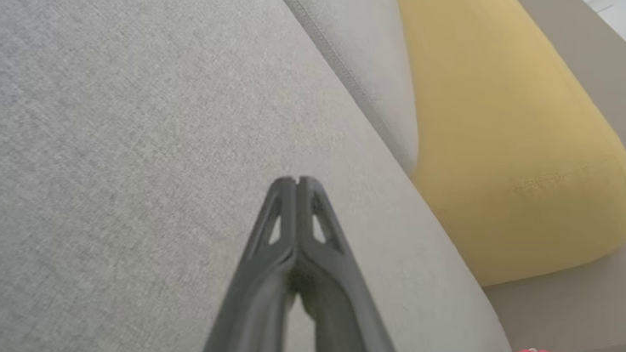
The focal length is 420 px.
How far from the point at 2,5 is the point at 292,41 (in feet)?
0.868

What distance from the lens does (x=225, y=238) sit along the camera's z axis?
0.719 feet

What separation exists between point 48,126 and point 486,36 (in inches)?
44.86

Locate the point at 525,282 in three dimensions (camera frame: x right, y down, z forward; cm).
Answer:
(47.5, 23.9, 95.8)

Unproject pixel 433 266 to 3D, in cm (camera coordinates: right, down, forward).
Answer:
(13.3, 10.0, 47.3)

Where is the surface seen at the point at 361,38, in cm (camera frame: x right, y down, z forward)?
(8.3, -23.7, 70.8)

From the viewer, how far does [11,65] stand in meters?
0.153

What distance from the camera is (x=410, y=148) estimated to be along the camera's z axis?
819mm

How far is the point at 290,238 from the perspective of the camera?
8.2cm

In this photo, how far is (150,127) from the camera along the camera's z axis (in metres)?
0.200

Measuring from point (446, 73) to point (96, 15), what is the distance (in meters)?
1.005

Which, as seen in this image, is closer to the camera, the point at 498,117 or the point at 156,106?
the point at 156,106

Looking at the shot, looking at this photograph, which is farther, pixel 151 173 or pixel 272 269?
pixel 151 173

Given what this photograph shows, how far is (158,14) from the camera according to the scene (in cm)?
23.2

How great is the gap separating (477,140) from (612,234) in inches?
11.96

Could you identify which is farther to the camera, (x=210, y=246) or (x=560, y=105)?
(x=560, y=105)

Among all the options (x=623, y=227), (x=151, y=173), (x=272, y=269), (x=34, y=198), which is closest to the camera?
(x=272, y=269)

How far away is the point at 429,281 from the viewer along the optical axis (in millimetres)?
444

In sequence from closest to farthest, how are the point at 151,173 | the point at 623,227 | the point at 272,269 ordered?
the point at 272,269 < the point at 151,173 < the point at 623,227

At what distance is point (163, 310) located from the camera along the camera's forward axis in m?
0.179

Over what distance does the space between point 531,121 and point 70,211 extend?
861 mm

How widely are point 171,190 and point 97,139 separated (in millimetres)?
42

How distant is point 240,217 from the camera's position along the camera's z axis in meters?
0.233
